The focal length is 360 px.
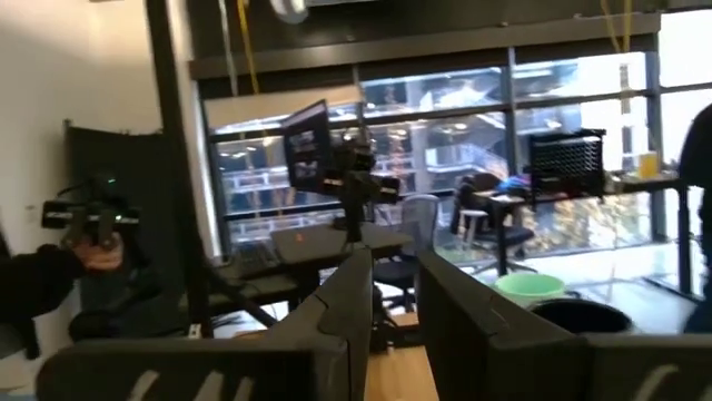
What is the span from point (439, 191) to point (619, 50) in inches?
102.29

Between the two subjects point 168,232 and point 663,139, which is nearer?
point 168,232

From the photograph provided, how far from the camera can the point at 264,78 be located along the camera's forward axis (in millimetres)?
3817

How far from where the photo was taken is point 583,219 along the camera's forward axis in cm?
396.9

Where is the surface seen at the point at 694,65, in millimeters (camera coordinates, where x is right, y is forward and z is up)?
(3784, 4078, 1573)

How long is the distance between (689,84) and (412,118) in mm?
3209

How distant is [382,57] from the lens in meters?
3.83

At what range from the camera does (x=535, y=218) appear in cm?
392.0

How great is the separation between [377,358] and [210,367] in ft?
2.71

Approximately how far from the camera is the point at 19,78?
8.187ft

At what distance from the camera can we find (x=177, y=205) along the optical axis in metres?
0.77

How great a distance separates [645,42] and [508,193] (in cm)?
311.3

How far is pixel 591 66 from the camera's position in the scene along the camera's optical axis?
13.634 feet

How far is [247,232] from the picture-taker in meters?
4.07

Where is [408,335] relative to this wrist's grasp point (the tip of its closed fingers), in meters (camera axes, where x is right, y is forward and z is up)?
(0.099, 0.744, -0.295)

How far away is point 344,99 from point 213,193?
5.774 ft

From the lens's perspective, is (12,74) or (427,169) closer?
(12,74)

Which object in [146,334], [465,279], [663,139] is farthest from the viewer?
[663,139]

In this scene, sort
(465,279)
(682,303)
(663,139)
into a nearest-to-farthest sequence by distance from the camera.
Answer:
(465,279) → (682,303) → (663,139)

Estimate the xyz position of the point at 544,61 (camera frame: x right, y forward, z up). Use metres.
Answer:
(2.092, 4.120, 1.624)

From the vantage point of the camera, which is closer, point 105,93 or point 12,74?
point 12,74

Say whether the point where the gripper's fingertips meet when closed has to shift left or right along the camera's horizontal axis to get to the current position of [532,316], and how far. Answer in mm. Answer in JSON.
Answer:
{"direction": "right", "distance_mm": 20}

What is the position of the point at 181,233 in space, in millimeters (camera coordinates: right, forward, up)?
(-391, 776, -65)

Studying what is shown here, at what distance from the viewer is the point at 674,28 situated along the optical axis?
4.02 m

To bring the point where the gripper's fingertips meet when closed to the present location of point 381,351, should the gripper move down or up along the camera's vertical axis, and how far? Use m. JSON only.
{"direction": "down", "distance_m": 0.318}

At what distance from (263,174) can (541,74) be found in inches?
132.85

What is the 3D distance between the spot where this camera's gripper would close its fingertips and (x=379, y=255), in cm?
118.5
